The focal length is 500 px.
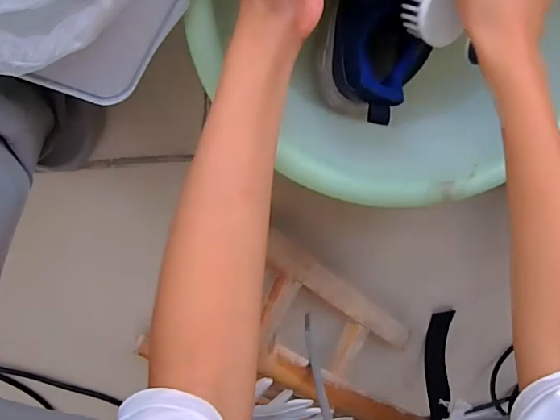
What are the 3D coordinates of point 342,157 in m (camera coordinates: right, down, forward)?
(0.050, -0.043, 0.404)

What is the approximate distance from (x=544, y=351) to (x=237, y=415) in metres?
0.190

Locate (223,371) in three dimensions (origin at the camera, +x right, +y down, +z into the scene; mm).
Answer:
(-35, 91, 271)

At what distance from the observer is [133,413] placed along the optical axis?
9.48 inches

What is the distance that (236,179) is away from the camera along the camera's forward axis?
28.5cm

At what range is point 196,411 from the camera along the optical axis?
0.808ft

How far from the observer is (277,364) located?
0.353 m

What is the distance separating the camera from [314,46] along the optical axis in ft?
1.420

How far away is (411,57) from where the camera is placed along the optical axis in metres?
0.381

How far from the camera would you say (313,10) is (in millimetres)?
305

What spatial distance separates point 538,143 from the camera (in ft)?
0.867

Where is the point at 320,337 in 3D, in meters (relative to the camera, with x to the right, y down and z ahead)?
(0.046, 0.151, 0.576)

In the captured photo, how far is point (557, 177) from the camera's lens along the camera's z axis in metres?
0.261
